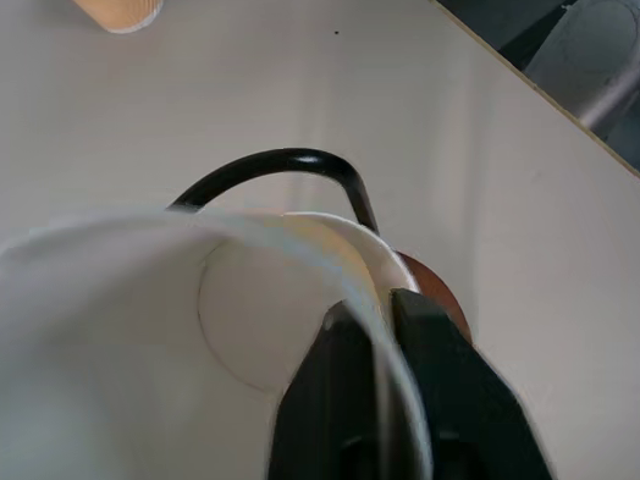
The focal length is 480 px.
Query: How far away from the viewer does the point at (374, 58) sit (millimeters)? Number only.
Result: 280
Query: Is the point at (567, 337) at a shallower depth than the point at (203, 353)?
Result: No.
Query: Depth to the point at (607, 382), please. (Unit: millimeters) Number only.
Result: 207
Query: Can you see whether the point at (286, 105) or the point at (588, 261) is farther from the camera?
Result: point at (286, 105)
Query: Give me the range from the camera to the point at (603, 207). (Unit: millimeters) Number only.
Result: 230
